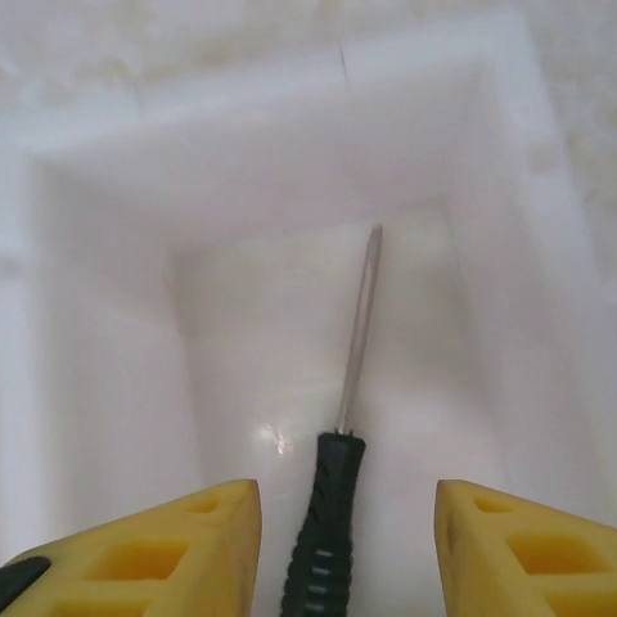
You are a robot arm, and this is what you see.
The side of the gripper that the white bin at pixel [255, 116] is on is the left.
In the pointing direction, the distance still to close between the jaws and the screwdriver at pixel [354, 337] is 83 mm.
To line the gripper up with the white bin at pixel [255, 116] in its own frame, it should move 21 mm left and 63 mm up.
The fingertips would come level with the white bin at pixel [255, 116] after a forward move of 56 mm.
